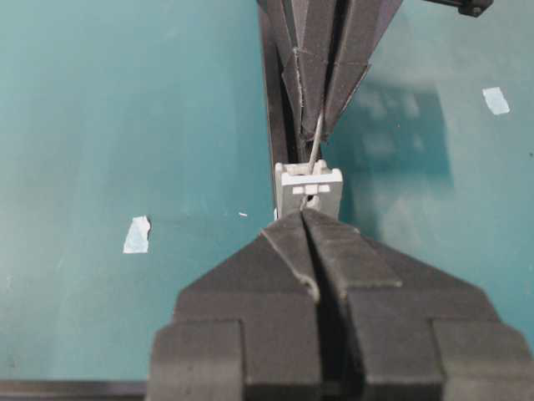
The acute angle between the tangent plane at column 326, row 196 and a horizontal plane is 89 degrees.
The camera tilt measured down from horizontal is 54 degrees.
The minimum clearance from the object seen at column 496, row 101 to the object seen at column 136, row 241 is 17.6 cm.
